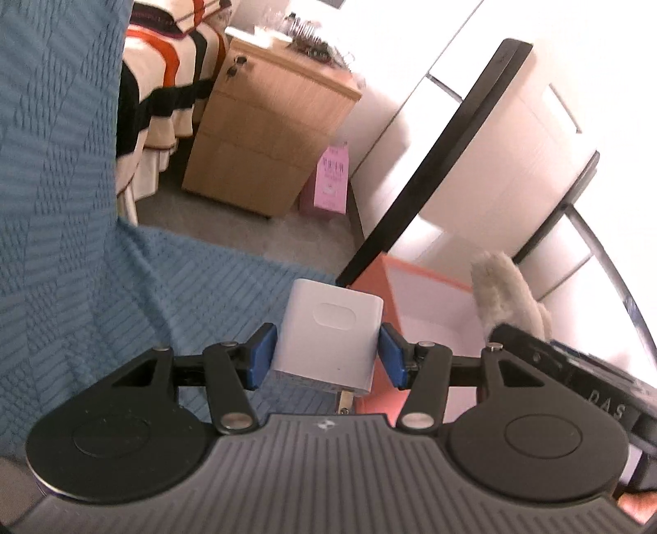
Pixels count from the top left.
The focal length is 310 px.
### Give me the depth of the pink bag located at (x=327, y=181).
approximately 129.9 cm

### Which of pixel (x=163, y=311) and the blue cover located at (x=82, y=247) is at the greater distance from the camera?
pixel (x=163, y=311)

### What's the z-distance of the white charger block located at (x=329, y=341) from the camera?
approximately 14.5 cm

